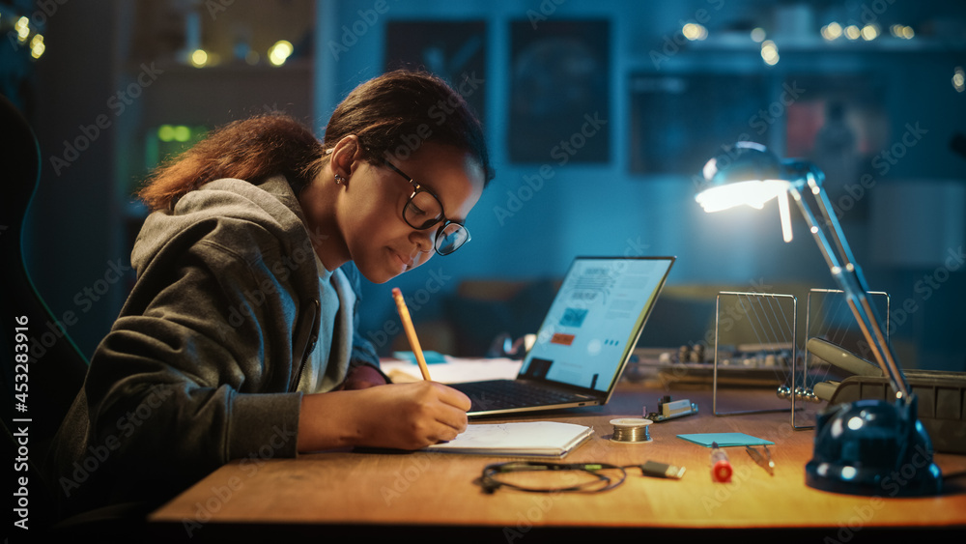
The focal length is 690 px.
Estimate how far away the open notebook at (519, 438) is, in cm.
88.6
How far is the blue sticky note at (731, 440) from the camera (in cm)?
92.1
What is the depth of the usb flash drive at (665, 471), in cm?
74.3
